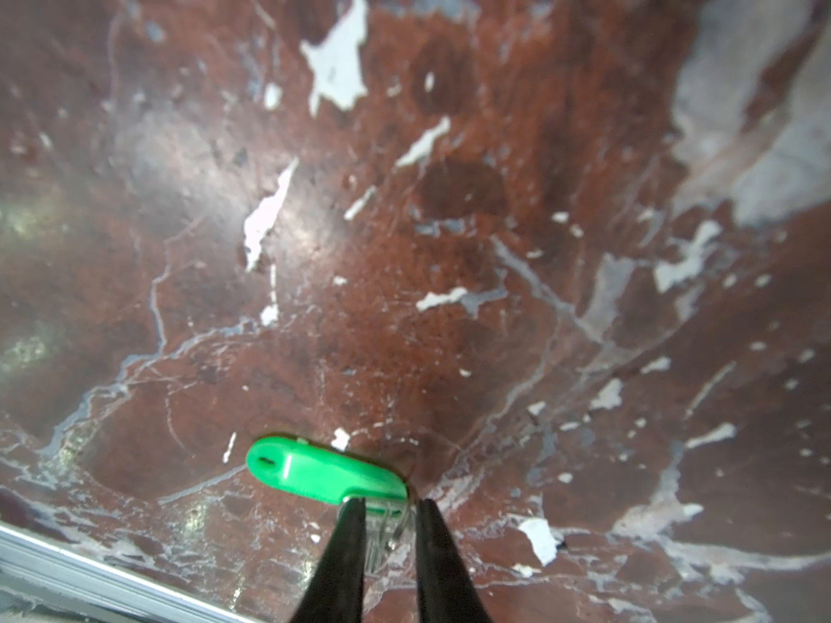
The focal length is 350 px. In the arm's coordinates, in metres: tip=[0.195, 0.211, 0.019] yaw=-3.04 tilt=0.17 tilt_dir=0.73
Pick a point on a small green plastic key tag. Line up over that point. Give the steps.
Small green plastic key tag: pixel (314, 472)
Spot straight below the gripper: (386, 485)
Error right in the picture ≈ -0.021 m
Error up in the picture ≈ 0.003 m
Picture right, in the arm's axes = (cos(yaw), sin(yaw)) = (cos(-3.04), sin(-3.04)) = (-0.995, -0.101)
Picture up, in the arm's axes = (-sin(yaw), cos(yaw)) = (0.101, -0.995)
Move = error right · picture right + error up · picture up = -0.021 · (-0.995, -0.101) + 0.003 · (0.101, -0.995) = (0.021, -0.001) m
Goal = tip + move = (0.195, 0.211) + (0.021, -0.001) = (0.216, 0.210) m
Distance to move = √(0.021² + (-0.001)²) = 0.021 m
Lined up before the move (within 0.02 m)? 0.021 ≥ 0.02, so no
